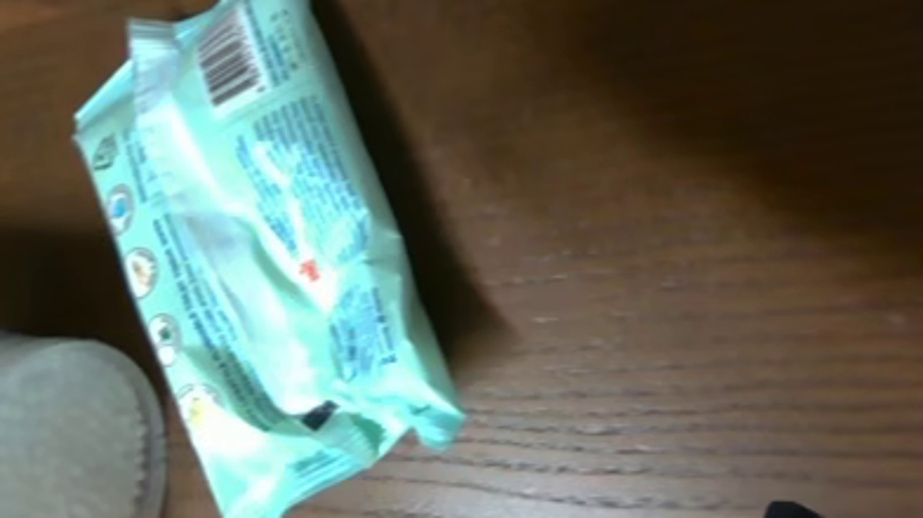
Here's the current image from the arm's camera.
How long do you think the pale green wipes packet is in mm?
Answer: Roughly 126 millimeters at its longest.
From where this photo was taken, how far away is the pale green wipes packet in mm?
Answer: Approximately 183 millimeters.
